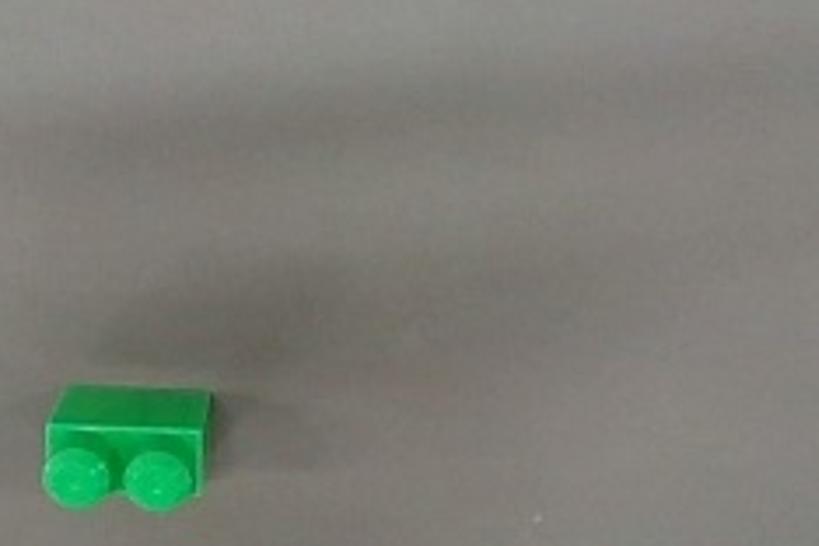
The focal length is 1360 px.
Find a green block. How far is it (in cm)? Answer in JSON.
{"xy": [127, 449], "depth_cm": 53.6}
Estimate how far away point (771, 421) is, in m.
0.589
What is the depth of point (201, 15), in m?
0.533
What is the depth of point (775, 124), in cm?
55.3
